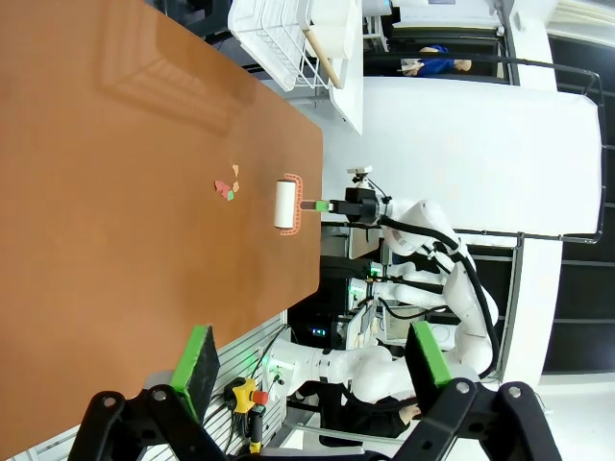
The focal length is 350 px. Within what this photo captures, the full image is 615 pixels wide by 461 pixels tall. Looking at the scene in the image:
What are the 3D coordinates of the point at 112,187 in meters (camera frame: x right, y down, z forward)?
(-0.252, -0.062, 0.401)

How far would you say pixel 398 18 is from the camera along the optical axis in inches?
97.30

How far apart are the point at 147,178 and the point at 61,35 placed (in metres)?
0.241

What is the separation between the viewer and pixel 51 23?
0.261 metres

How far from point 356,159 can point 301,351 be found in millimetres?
1016

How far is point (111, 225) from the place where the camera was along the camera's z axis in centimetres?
40.3

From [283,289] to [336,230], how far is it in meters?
1.083

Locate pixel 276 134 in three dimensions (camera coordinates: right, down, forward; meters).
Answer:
(-0.080, -0.260, 0.871)

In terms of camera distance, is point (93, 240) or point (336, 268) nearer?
point (93, 240)

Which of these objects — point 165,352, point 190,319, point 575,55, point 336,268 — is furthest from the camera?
point 575,55

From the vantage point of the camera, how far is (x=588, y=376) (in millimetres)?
3052

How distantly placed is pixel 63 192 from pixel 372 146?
1523 millimetres

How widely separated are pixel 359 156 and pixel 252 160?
103.8cm

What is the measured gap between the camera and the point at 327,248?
209.1 centimetres

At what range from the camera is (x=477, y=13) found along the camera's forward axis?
2.476m

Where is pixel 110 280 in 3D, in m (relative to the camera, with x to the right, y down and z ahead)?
(-0.256, 0.059, 0.402)

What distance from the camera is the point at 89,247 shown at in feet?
1.208

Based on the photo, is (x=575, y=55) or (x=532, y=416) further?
(x=575, y=55)

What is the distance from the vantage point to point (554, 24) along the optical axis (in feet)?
7.725

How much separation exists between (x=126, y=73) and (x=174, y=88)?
0.106 m

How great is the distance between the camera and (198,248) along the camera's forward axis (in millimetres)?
591

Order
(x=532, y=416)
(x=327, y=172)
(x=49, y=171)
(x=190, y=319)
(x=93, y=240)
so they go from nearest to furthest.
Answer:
(x=532, y=416) < (x=49, y=171) < (x=93, y=240) < (x=190, y=319) < (x=327, y=172)

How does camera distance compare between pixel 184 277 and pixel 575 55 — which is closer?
pixel 184 277
